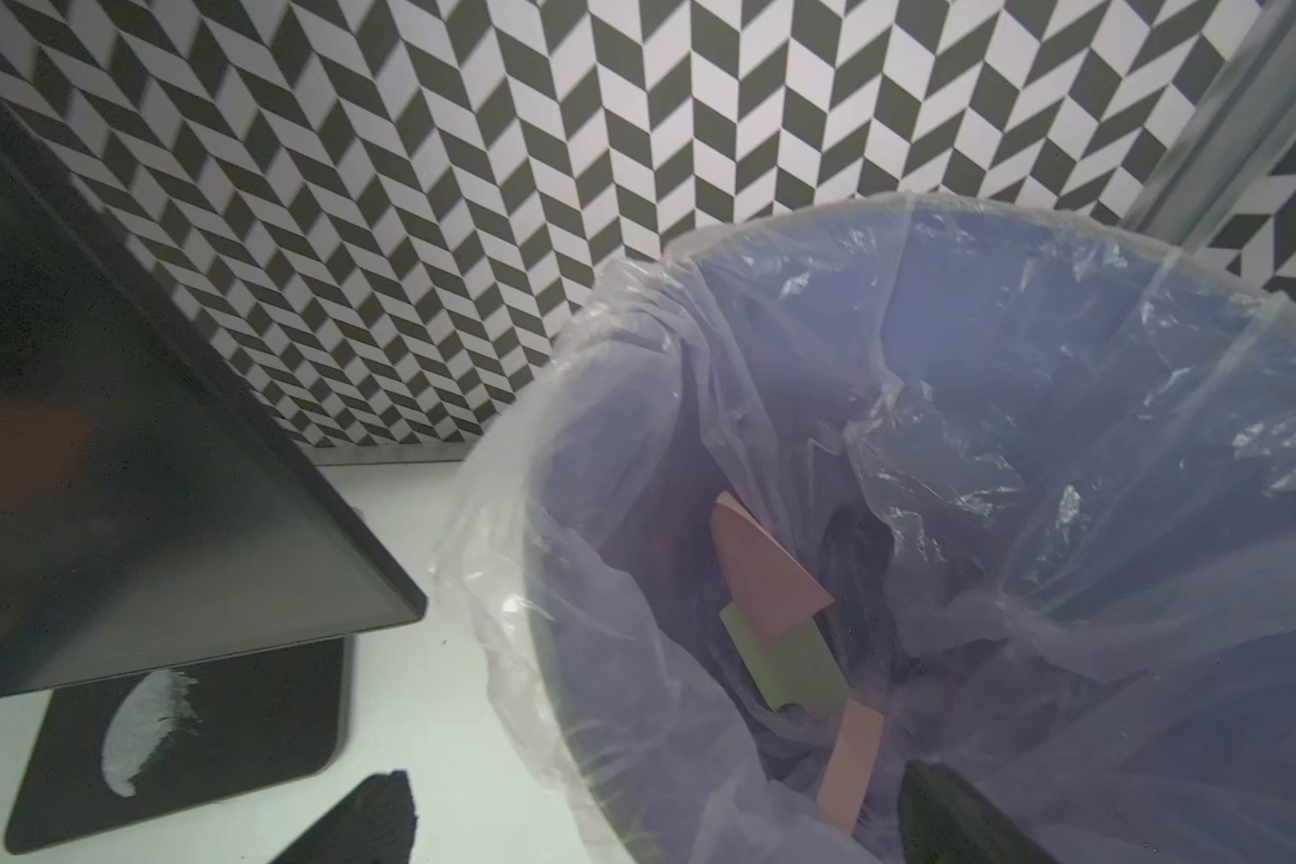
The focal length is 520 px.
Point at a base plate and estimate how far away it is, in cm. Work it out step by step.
Position in the image: (184, 739)
Opposite edges: (22, 776), (348, 689)
Apparent size = √((348 − 22)² + (776 − 689)²) = 337 px
True size ≈ 26.8 cm
Distance = focal length × true size ÷ apparent size = 520 × 26.8 ÷ 337 = 41.4 cm
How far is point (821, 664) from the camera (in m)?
0.307
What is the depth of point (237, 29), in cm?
26.9
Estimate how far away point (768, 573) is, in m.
0.280
